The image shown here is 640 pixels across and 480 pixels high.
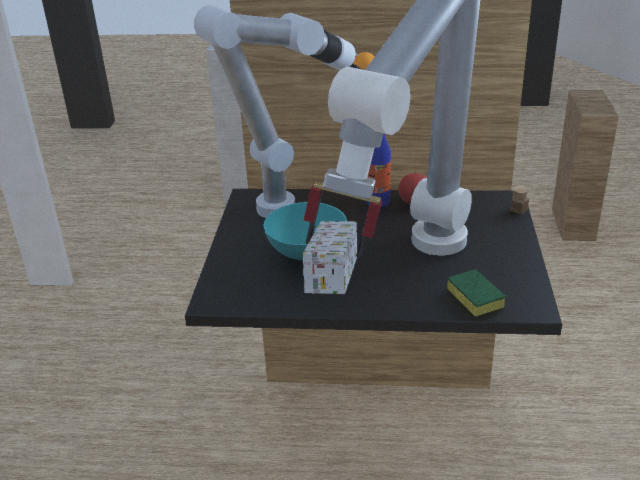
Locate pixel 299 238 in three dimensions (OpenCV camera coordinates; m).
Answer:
(-0.047, -0.003, 1.772)

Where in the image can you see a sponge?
(476, 292)

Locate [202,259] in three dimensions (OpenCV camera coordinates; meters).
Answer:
(-0.515, 0.085, 3.363)

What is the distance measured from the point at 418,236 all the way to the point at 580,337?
139.1 centimetres

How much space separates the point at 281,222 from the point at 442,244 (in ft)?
1.215

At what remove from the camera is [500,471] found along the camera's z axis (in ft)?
7.601

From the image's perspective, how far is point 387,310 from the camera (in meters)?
1.541

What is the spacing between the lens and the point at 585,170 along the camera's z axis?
319.0 cm

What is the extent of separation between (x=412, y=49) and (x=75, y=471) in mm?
1756

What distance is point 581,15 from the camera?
511.9 cm

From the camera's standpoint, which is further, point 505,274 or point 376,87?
point 505,274

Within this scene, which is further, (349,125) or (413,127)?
(413,127)

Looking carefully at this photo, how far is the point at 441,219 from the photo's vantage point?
165.6cm

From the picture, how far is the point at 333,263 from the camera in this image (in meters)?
1.253

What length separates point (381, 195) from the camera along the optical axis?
1875mm

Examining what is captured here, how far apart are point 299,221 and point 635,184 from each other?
257.6 cm

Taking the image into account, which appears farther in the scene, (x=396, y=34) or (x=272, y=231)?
(x=272, y=231)

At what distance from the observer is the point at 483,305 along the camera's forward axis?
1506mm
